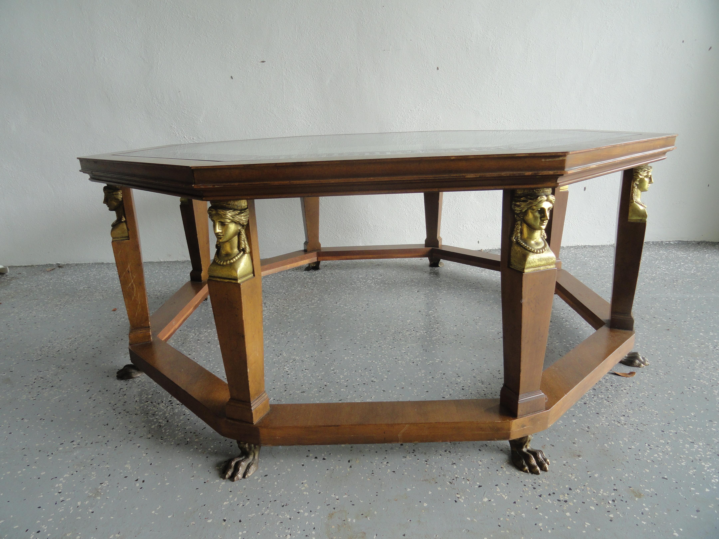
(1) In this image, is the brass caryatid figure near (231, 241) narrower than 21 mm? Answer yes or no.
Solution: No
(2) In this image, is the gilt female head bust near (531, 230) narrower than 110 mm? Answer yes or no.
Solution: Yes
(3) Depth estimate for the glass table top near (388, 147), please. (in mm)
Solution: 942 mm
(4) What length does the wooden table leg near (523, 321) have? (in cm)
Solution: 35.3 cm
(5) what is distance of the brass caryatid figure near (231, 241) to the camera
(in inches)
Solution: 30.3 in
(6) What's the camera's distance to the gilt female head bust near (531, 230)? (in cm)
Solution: 76.1 cm
